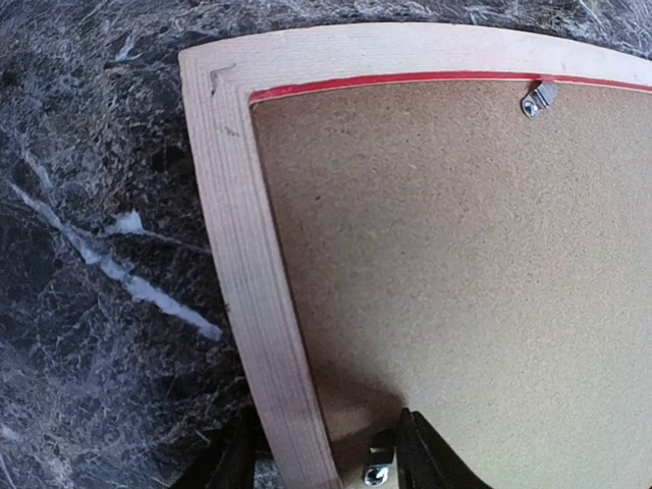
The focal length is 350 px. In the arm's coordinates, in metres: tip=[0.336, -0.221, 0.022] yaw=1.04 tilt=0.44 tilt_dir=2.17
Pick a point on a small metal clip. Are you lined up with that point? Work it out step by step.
Small metal clip: pixel (383, 443)
Spot straight below the gripper: (325, 431)
Offset right in the picture ≈ 0.018 m
Offset up in the picture ≈ -0.009 m
Picture right, in the arm's axes = (cos(yaw), sin(yaw)) = (cos(1.04), sin(1.04)) = (0.506, 0.862)
Picture up, in the arm's axes = (-sin(yaw), cos(yaw)) = (-0.862, 0.506)
Move = offset right · picture right + offset up · picture up = 0.018 · (0.506, 0.862) + (-0.009) · (-0.862, 0.506) = (0.017, 0.011) m
Target = tip + move = (0.336, -0.221) + (0.017, 0.011) = (0.353, -0.210) m
Distance to move = √(0.017² + 0.011²) = 0.02025 m
Lined up (within 0.02 m)? 0.02025 ≥ 0.02, so no
